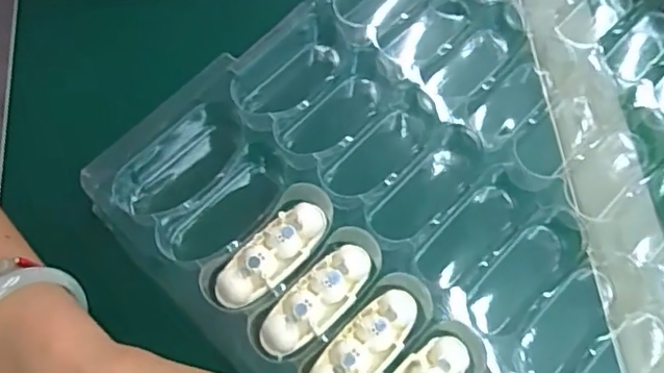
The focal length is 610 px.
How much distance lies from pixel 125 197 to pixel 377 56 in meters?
0.153

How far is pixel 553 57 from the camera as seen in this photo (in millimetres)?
333

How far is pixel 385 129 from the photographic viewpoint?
34.0 centimetres

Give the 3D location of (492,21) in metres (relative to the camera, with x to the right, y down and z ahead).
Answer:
(0.094, -0.096, 0.352)

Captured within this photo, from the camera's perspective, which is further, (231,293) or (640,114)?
(640,114)

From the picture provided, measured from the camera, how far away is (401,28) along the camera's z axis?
0.351m

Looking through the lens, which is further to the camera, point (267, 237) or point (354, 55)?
point (354, 55)

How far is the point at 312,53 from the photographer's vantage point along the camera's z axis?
0.350 meters

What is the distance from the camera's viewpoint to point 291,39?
34.0 cm

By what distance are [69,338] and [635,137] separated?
0.962ft

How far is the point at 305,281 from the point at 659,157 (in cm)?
20.2

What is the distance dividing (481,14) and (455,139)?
8.1 cm

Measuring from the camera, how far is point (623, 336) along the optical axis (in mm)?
300

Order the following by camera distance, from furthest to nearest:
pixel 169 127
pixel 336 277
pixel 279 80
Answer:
1. pixel 279 80
2. pixel 169 127
3. pixel 336 277

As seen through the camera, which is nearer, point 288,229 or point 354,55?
point 288,229

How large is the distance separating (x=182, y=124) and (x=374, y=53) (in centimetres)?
11.1

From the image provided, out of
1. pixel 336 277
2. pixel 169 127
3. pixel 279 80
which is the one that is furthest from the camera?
pixel 279 80

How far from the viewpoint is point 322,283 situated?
11.28 inches

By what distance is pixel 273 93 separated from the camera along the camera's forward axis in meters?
0.343

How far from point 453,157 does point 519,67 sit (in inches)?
2.70

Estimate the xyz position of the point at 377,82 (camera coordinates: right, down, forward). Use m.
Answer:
(0.026, -0.059, 0.342)

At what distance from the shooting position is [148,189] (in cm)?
31.4

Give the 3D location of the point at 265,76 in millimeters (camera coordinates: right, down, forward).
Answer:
(-37, -61, 336)
